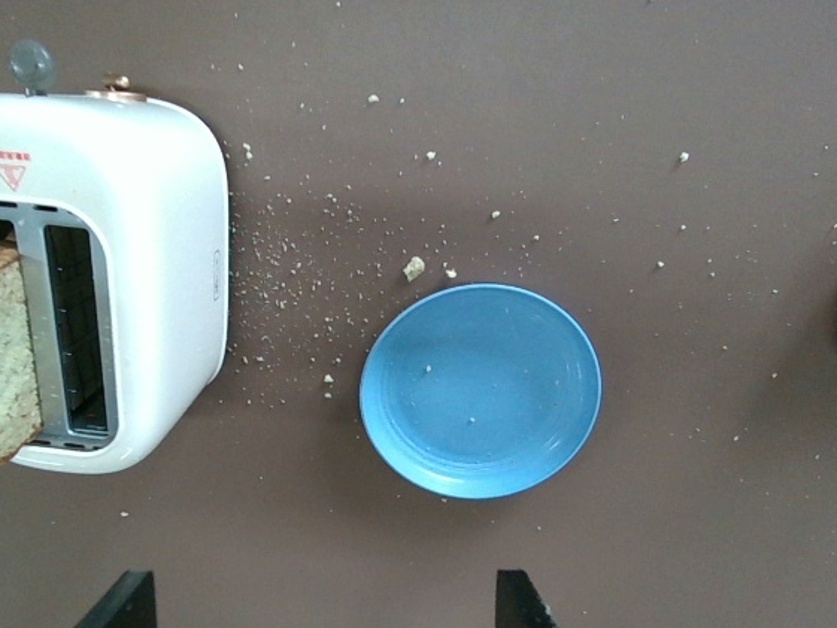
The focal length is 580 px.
Query: Is the toaster closer to the image's left edge than to its right edge?
Result: yes
Query: Which half of the photo could you skip when looking for the toaster, left or right?
Result: right
